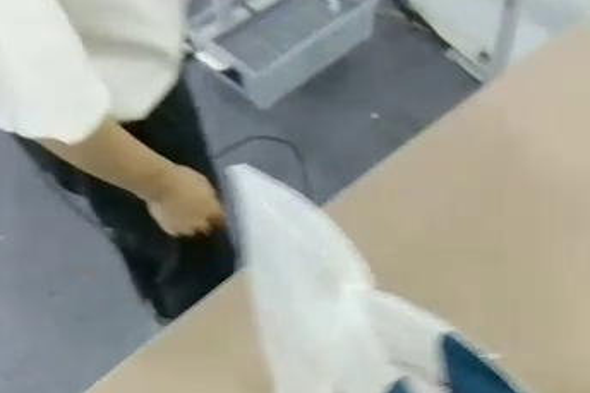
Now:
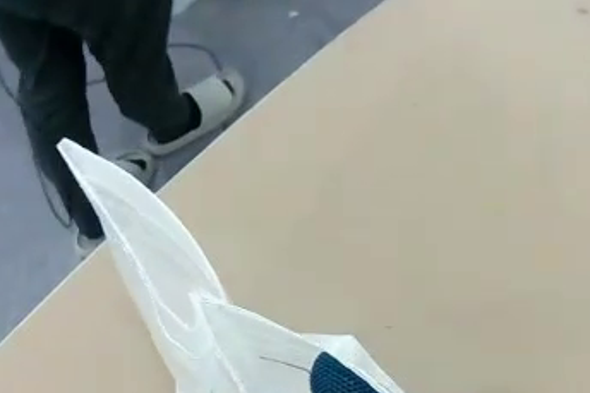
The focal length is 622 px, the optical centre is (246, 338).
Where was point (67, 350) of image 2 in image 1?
[167, 391]
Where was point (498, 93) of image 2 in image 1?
[570, 184]
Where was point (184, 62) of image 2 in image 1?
[269, 155]
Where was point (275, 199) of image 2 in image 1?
[368, 270]
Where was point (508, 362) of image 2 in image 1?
out of view
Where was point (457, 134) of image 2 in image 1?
[533, 220]
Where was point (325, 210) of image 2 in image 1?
[413, 281]
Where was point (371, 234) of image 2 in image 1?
[454, 305]
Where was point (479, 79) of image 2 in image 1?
[554, 171]
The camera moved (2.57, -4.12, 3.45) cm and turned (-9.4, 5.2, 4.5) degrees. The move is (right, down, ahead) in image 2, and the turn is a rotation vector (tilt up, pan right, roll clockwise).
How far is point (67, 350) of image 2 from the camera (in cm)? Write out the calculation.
Match in image 1: (167, 391)
Lens distortion: small
Without the rotation = (167, 391) rotated by (9.4, -5.2, -4.5) degrees = (109, 297)
Shift in y = 297 - 350 = -53 px
Pixels from centre = 297 - 338 = -41 px
Depth = (focal length * move down - pixels from centre * move ahead) / shift = (622 * (-4.12) - (-41) * 3.45) / (-53) = (-2562.64 - (-141.45)) / (-53) = -2421.19 / (-53) = 45.7 cm
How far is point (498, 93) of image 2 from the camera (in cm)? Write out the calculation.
Match in image 1: (570, 184)
Lens distortion: too large to triangulate
Estimated depth ≈ 47.9 cm
